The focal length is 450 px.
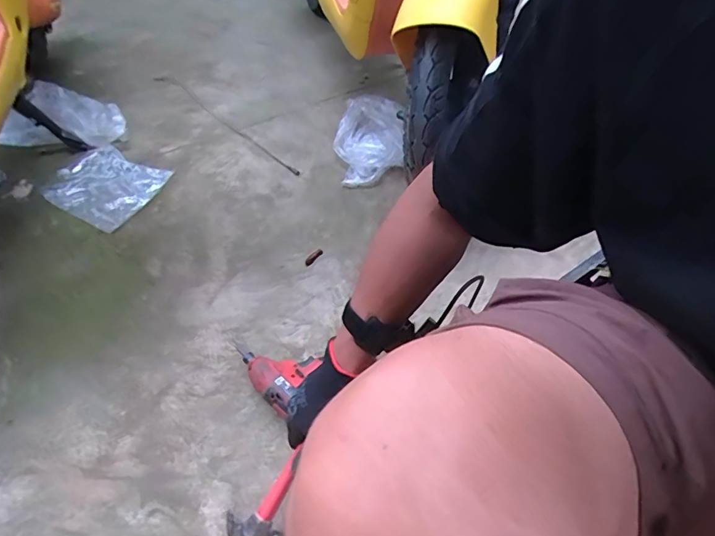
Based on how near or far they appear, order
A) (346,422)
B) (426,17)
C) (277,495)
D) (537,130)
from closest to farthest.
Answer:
(346,422)
(537,130)
(277,495)
(426,17)

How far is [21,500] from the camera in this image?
0.549m

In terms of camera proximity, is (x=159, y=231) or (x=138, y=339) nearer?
(x=138, y=339)

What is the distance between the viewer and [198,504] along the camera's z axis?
559 millimetres

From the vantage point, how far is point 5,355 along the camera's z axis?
26.31 inches

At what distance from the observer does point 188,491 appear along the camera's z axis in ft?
1.864

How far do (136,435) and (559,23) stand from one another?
2.143ft

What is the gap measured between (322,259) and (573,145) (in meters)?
0.594

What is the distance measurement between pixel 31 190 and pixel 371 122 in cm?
69.5

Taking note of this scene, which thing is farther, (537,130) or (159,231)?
(159,231)

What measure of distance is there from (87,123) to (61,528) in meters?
0.813

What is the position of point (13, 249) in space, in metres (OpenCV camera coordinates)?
(-0.569, -0.030, 0.751)

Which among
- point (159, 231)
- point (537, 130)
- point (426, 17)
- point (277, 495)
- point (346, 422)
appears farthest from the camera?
point (159, 231)

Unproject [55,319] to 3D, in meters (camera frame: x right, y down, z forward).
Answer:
(-0.492, 0.084, 0.740)

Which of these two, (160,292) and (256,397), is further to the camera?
(160,292)

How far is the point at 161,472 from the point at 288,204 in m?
0.520

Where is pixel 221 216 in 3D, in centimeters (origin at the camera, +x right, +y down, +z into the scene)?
(-26.9, -10.2, 89.9)

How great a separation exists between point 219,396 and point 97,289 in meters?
0.325

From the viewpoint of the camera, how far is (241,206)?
2.997ft

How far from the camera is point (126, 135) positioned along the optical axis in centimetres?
99.6

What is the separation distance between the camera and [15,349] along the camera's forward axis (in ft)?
2.227

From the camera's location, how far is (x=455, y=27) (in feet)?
1.863

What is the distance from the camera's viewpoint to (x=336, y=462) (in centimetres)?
14.5
